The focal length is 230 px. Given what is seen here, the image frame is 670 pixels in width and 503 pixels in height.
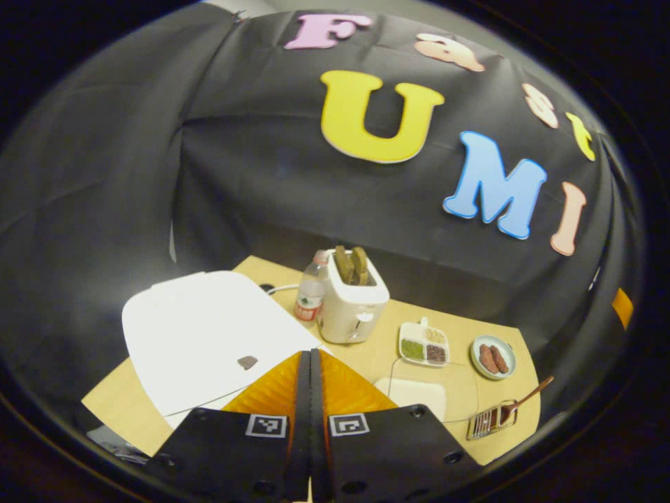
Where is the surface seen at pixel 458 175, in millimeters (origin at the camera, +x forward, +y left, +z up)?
(570, -382, 259)

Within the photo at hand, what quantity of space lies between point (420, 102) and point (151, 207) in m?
0.982

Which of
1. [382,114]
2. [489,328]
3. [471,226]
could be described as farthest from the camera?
[489,328]

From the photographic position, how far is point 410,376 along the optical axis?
18.94 inches

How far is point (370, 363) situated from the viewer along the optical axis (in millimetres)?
521

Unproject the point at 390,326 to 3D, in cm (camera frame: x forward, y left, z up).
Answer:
(67.1, -18.5, -27.3)

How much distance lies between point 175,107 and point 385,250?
971 mm

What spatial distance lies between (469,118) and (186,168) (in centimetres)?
102.5

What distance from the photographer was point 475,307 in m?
0.737

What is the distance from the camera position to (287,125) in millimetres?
576

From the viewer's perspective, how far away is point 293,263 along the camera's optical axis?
822mm

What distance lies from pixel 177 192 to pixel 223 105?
0.446 m

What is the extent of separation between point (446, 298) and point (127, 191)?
1.219 metres

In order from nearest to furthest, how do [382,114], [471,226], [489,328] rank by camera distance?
[382,114], [471,226], [489,328]

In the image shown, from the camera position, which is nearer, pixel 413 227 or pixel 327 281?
pixel 327 281

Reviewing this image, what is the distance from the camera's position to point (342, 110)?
0.534 m

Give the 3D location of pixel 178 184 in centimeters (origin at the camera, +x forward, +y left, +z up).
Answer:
(70.3, 62.6, 32.1)

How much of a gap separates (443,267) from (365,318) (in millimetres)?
378

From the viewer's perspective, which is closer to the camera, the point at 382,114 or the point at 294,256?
the point at 382,114

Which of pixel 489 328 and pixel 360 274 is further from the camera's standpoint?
pixel 489 328

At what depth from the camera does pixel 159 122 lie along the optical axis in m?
0.459

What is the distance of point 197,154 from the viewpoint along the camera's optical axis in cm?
64.5

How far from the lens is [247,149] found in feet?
2.061
